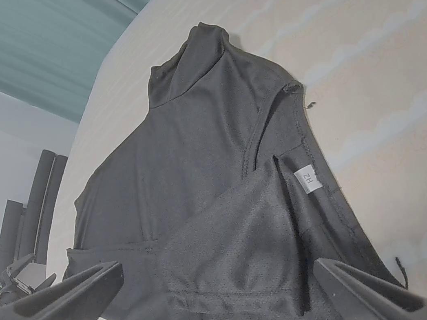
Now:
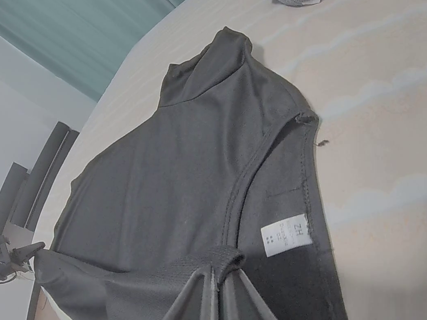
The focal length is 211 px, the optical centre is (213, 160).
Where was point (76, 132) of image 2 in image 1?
[63, 157]
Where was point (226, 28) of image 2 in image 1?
[201, 24]
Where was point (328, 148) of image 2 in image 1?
[317, 108]
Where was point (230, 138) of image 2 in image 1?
[229, 119]
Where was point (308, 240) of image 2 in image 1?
[318, 184]
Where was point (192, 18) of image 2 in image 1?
[160, 21]
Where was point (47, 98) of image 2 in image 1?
[27, 128]
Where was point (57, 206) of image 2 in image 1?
[65, 230]
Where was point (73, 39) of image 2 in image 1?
[42, 64]
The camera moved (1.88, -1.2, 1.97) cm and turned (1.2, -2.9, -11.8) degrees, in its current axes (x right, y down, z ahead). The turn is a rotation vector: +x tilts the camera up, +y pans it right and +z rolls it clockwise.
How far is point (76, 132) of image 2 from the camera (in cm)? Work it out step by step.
In image 1: (63, 157)
Lens distortion: too large to triangulate
Depth by eye ≈ 215.9 cm
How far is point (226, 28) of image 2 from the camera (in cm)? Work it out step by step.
In image 1: (201, 24)
Lens distortion: too large to triangulate
Depth by eye ≈ 25.2 cm
